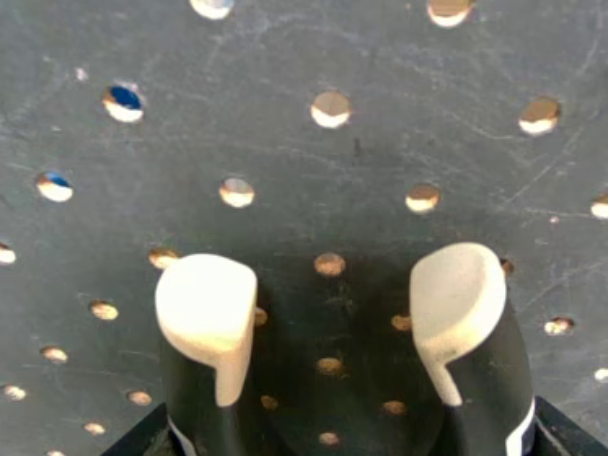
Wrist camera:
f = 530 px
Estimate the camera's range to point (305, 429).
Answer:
11.0 centimeters
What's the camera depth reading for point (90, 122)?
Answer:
6.9 centimeters
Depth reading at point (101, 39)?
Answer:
6.2 centimeters
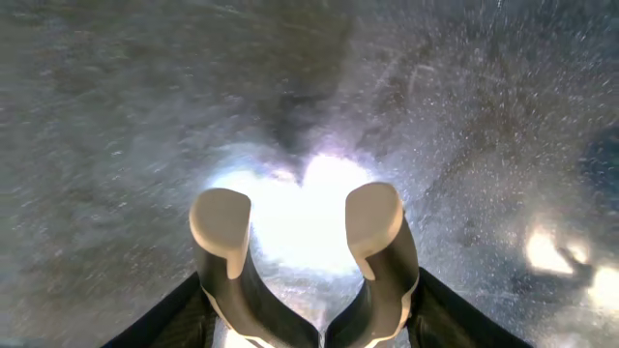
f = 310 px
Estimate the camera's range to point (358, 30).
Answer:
23.7 centimeters
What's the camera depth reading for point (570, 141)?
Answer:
26.6 centimeters
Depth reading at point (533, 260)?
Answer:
29.1 centimeters
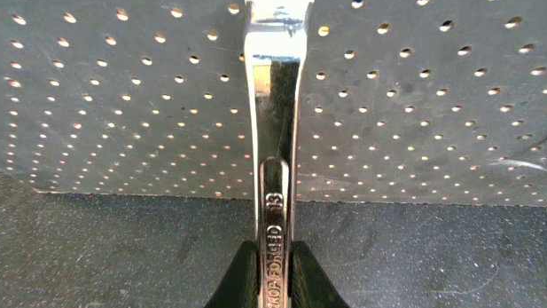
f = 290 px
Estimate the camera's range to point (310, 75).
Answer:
15.0 centimeters
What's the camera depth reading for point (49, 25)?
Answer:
13.4 centimeters
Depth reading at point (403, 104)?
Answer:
16.3 centimeters
